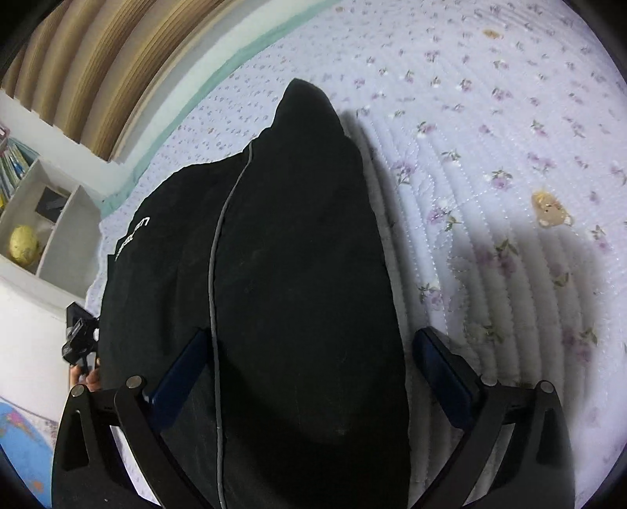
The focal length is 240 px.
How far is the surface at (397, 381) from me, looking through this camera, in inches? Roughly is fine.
roughly 4 in
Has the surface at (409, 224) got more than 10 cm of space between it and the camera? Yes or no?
yes
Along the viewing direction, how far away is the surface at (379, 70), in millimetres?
roughly 206 mm
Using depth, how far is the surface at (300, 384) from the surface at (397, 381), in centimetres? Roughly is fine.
roughly 4 cm
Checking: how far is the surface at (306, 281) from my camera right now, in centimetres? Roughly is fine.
roughly 11 cm
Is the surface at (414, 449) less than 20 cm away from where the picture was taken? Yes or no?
yes
